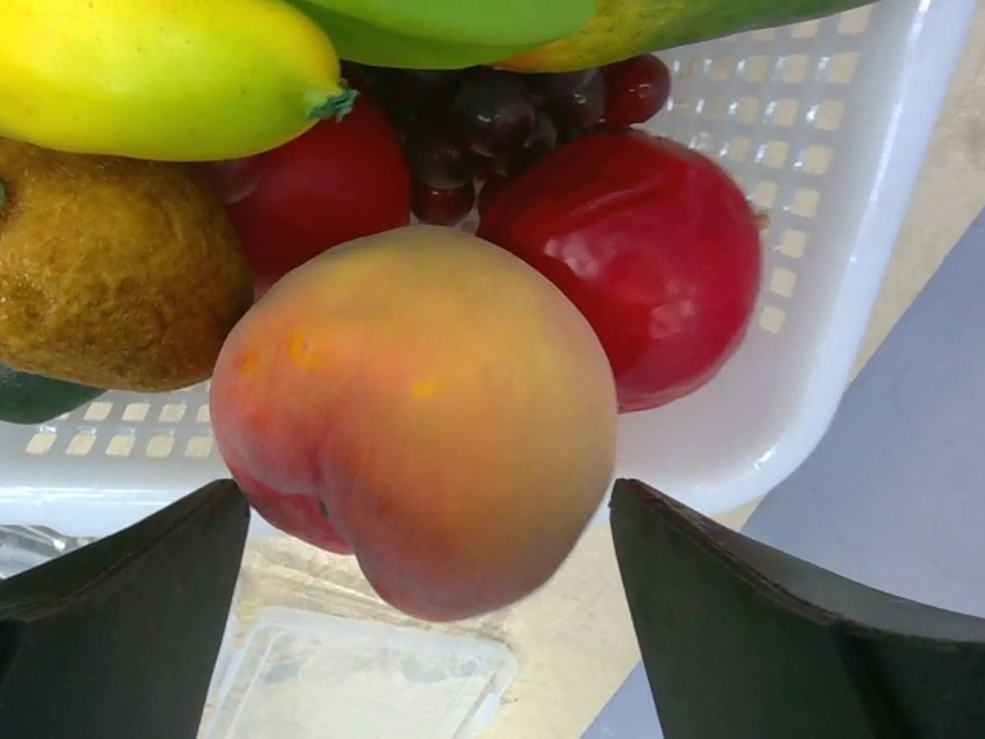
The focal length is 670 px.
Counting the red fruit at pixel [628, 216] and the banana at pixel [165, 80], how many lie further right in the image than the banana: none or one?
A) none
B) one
B)
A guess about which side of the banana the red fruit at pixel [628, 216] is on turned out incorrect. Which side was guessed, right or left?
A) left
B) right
A)
